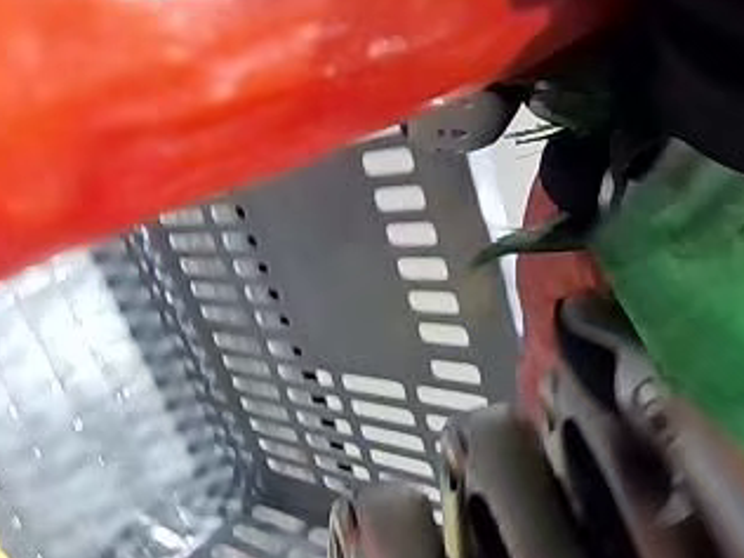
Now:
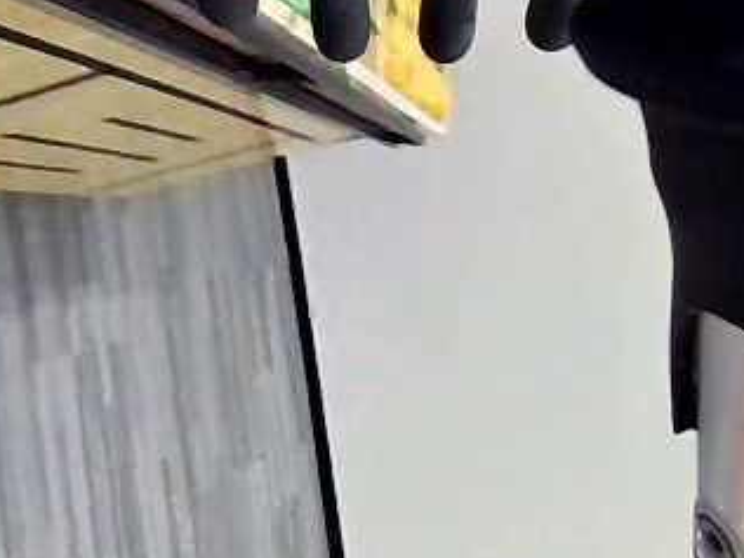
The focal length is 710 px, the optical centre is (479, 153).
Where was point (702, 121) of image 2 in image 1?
on the gripper
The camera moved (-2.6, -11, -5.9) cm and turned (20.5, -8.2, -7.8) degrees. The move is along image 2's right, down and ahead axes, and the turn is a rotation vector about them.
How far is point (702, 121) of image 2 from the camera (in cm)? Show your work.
Same point in image 1: it moves with the camera, so can't triangulate
Depth by eye ≈ 6.9 cm
